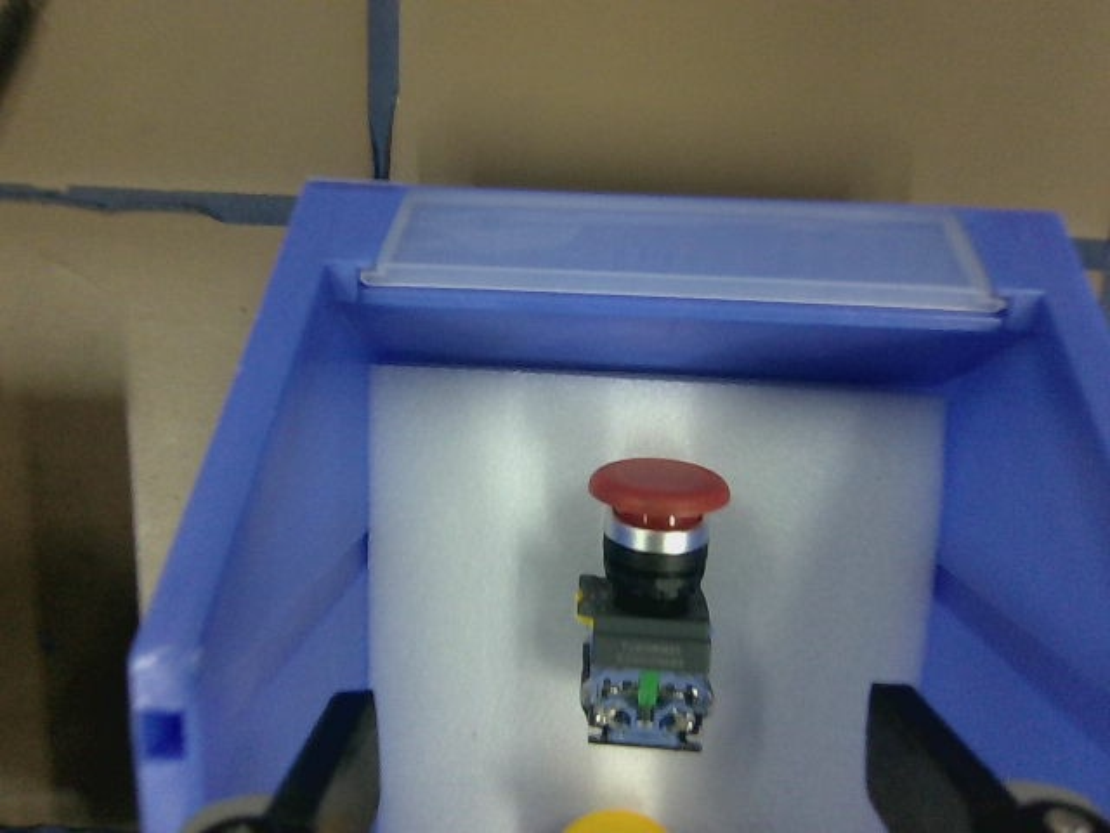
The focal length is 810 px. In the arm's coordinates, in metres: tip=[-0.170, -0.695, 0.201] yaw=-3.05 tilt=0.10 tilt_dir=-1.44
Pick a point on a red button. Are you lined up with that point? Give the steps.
Red button: pixel (656, 592)
Going straight down, the gripper lands at: (605, 634)
Offset right in the picture ≈ 0.014 m
Offset up in the picture ≈ 0.011 m
Picture right, in the arm's axes = (cos(yaw), sin(yaw)) = (cos(-3.05), sin(-3.05)) = (-0.996, -0.091)
Picture up, in the arm's axes = (-sin(yaw), cos(yaw)) = (0.091, -0.996)
Move = offset right × picture right + offset up × picture up = 0.014 × (-0.996, -0.091) + 0.011 × (0.091, -0.996) = (-0.013, -0.012) m
New position = tip + move = (-0.170, -0.695) + (-0.013, -0.012) = (-0.183, -0.707) m
Distance to move = √((-0.013)² + (-0.012)²) = 0.018 m
Lined up (within 0.02 m)? 0.018 < 0.02, so yes
